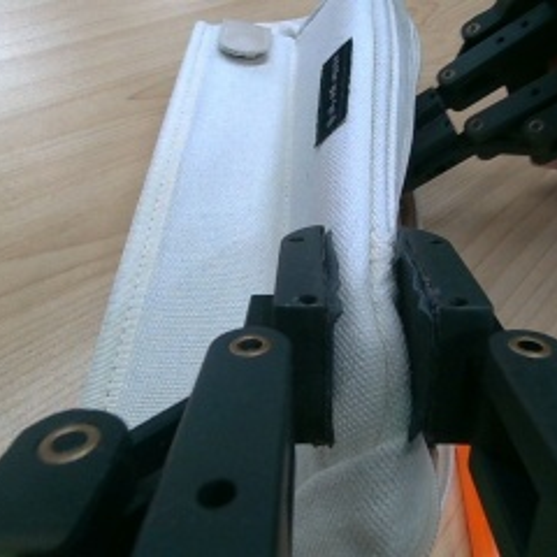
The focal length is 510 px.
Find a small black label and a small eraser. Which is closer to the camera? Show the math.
Small black label: pixel (335, 82), depth: about 17.0 cm
Small eraser: pixel (244, 38), depth: about 24.0 cm
Comparison: 17.0 < 24.0
Closer to the camera: small black label
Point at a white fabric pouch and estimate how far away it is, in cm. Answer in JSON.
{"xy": [279, 158], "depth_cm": 21.1}
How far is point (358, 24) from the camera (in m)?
0.172
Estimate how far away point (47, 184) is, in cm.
19.8
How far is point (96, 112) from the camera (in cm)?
22.5
